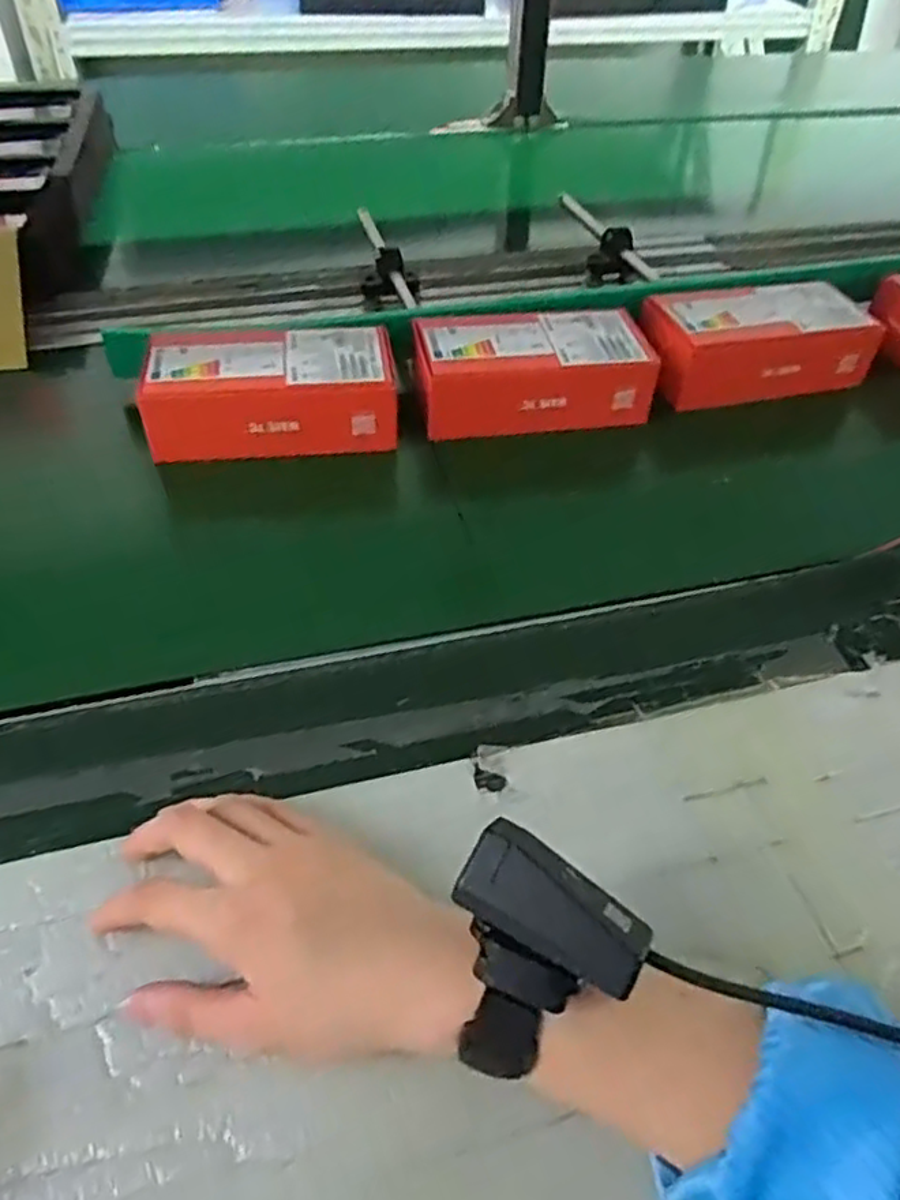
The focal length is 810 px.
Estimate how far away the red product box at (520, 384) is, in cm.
65.7
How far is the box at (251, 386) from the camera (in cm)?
61.3
